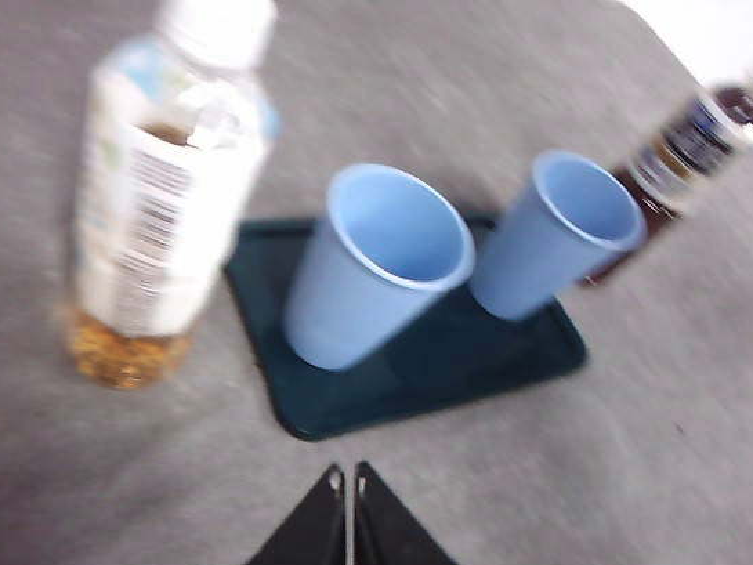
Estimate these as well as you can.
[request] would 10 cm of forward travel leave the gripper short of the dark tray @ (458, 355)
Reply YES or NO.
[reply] YES
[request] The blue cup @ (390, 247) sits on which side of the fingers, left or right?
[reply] right
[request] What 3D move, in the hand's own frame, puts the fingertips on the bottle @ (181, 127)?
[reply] 5.8 cm left, 6.2 cm up and 11.8 cm forward
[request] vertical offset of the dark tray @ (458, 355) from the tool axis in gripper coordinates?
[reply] 9.8 cm down
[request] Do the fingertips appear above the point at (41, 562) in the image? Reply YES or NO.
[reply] YES
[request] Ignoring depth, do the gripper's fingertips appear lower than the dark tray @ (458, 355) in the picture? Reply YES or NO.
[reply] YES
